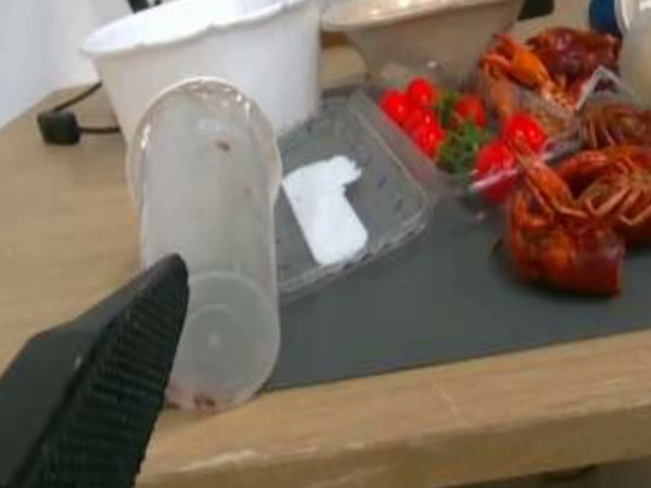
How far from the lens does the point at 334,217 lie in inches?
14.88

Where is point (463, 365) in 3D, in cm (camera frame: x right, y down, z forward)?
(6.2, 4.1, 25.6)

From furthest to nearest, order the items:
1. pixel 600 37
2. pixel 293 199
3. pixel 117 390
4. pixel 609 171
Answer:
pixel 600 37 > pixel 293 199 > pixel 609 171 > pixel 117 390

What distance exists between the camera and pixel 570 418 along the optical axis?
22.2cm

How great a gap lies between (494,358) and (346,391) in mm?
66

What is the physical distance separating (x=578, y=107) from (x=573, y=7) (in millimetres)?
380

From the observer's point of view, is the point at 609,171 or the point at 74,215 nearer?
the point at 609,171

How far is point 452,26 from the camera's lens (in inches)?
19.26

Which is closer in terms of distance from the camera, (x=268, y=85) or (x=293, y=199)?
(x=293, y=199)

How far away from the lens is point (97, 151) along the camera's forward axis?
0.615m

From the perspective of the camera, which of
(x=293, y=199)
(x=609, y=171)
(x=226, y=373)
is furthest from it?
(x=293, y=199)

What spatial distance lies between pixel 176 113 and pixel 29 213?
0.270 m

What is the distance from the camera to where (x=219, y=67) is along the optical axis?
469mm

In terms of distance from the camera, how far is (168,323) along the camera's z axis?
116mm

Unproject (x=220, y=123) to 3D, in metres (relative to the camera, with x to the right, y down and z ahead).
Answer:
(-0.055, -0.048, 0.319)

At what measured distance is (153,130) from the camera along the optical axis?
0.320 metres

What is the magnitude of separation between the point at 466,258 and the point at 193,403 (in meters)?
0.152

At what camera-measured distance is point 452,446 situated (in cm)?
23.0

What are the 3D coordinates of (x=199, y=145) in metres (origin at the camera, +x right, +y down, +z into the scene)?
(-0.063, -0.037, 0.302)

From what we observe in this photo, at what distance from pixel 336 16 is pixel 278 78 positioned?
0.281 ft

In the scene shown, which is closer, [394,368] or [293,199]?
[394,368]

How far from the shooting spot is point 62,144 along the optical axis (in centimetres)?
66.0

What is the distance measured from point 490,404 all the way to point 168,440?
138mm
